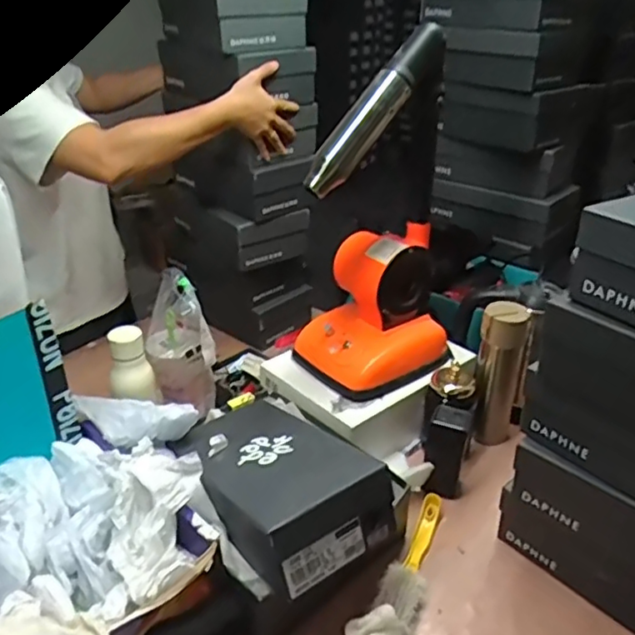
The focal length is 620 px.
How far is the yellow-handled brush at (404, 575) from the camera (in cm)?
80.8
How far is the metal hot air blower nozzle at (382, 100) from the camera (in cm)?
82.3
